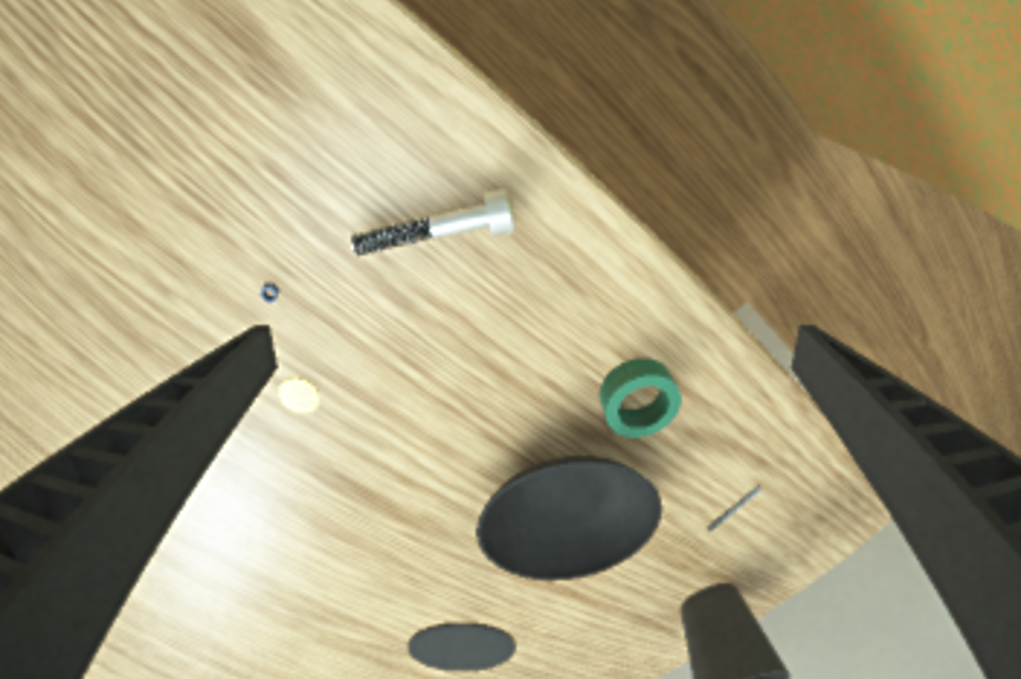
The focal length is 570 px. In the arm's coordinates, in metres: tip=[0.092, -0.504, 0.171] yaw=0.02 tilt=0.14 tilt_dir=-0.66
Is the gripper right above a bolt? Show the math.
Bolt: at (442, 224)
Where the gripper would land: (493, 148)
Error right in the image ≈ -0.026 m
Error up in the image ≈ -0.032 m
Image right, in the arm's axes = (cos(yaw), sin(yaw)) = (cos(0.02), sin(0.02)) = (1.000, 0.020)
Image up, in the arm's axes = (-sin(yaw), cos(yaw)) = (-0.020, 1.000)
Move = error right * image right + error up * image up = -0.026 * (1.000, 0.020) + (-0.032) * (-0.020, 1.000) = (-0.025, -0.033) m
New position = tip + move = (0.092, -0.504) + (-0.025, -0.033) = (0.067, -0.537) m
Length of the move = sqrt((-0.025)^2 + (-0.033)^2) = 0.041 m
Lined up (within 0.02 m)? 0.041 >= 0.02, so no
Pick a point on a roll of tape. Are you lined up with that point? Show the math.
Roll of tape: at (648, 413)
Where the gripper would land: (493, 148)
Error right in the image ≈ 0.092 m
Error up in the image ≈ -0.166 m
Image right, in the arm's axes = (cos(yaw), sin(yaw)) = (cos(0.02), sin(0.02)) = (1.000, 0.020)
Image up, in the arm's axes = (-sin(yaw), cos(yaw)) = (-0.020, 1.000)
Move = error right * image right + error up * image up = 0.092 * (1.000, 0.020) + (-0.166) * (-0.020, 1.000) = (0.095, -0.164) m
New position = tip + move = (0.092, -0.504) + (0.095, -0.164) = (0.187, -0.668) m
Length of the move = sqrt(0.095^2 + (-0.164)^2) = 0.190 m
Lined up (within 0.02 m)? 0.190 >= 0.02, so no
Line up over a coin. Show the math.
Coin: at (300, 396)
Where the gripper would land: (493, 148)
Error right in the image ≈ -0.122 m
Error up in the image ≈ -0.142 m
Image right, in the arm's axes = (cos(yaw), sin(yaw)) = (cos(0.02), sin(0.02)) = (1.000, 0.020)
Image up, in the arm's axes = (-sin(yaw), cos(yaw)) = (-0.020, 1.000)
Move = error right * image right + error up * image up = -0.122 * (1.000, 0.020) + (-0.142) * (-0.020, 1.000) = (-0.119, -0.144) m
New position = tip + move = (0.092, -0.504) + (-0.119, -0.144) = (-0.027, -0.648) m
Length of the move = sqrt((-0.119)^2 + (-0.144)^2) = 0.187 m
Lined up to begin with (within 0.02 m)? 0.187 >= 0.02, so no
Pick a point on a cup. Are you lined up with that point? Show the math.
Cup: at (729, 651)
Where the gripper would land: (493, 148)
Error right in the image ≈ 0.177 m
Error up in the image ≈ -0.392 m
Image right, in the arm's axes = (cos(yaw), sin(yaw)) = (cos(0.02), sin(0.02)) = (1.000, 0.020)
Image up, in the arm's axes = (-sin(yaw), cos(yaw)) = (-0.020, 1.000)
Move = error right * image right + error up * image up = 0.177 * (1.000, 0.020) + (-0.392) * (-0.020, 1.000) = (0.185, -0.388) m
New position = tip + move = (0.092, -0.504) + (0.185, -0.388) = (0.277, -0.892) m
Length of the move = sqrt(0.185^2 + (-0.388)^2) = 0.430 m
Lined up (within 0.02 m)? 0.430 >= 0.02, so no
